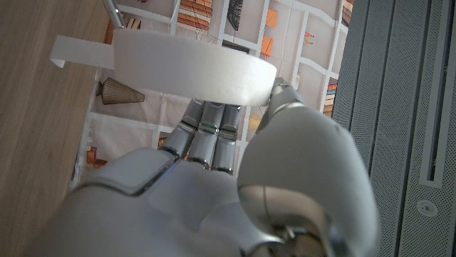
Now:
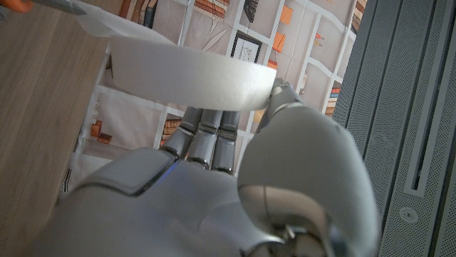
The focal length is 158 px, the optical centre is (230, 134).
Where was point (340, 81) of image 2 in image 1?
[335, 77]
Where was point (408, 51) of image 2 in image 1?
[409, 34]
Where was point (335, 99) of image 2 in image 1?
[332, 96]
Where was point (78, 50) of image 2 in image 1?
[64, 83]
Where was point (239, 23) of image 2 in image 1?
[223, 32]
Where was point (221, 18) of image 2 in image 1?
[205, 31]
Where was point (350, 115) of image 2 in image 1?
[354, 107]
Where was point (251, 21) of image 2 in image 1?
[236, 29]
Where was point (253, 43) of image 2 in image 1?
[240, 50]
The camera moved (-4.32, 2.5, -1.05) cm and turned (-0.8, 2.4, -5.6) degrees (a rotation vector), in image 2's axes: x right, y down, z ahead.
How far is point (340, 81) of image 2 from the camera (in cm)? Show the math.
Match in image 1: (335, 77)
Lens distortion: small, but non-square pixels can throw off triangulation
Depth ≈ 67.3 cm
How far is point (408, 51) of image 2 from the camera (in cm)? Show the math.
Match in image 1: (409, 34)
Lens distortion: small, but non-square pixels can throw off triangulation
Depth ≈ 110.8 cm
